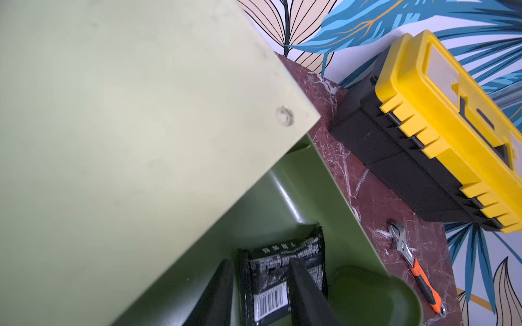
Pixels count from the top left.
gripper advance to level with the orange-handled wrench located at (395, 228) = 0.230 metres.
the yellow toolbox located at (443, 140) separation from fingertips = 0.344 metres.
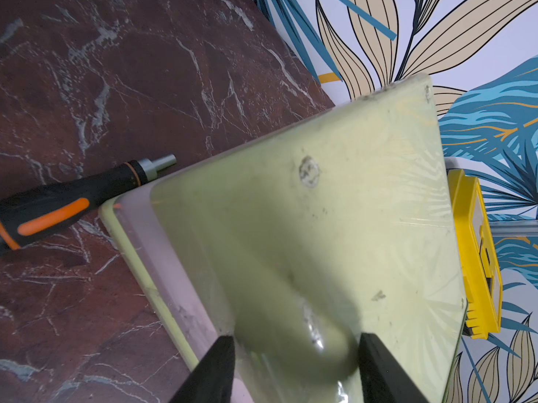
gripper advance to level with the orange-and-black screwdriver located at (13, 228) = 0.079 metres.
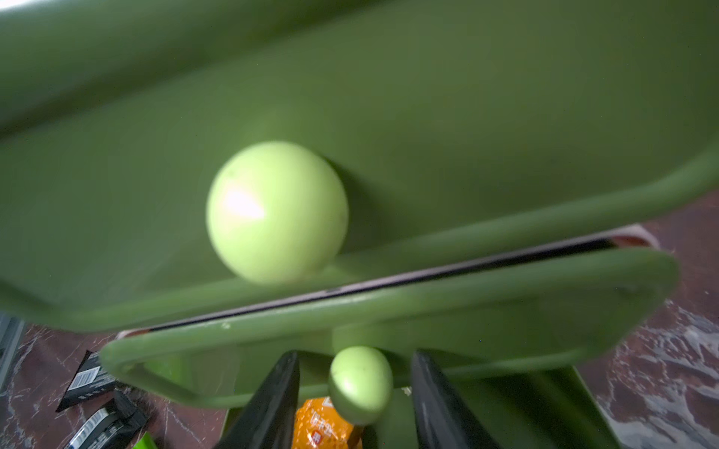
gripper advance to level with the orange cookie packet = 0.023 metres.
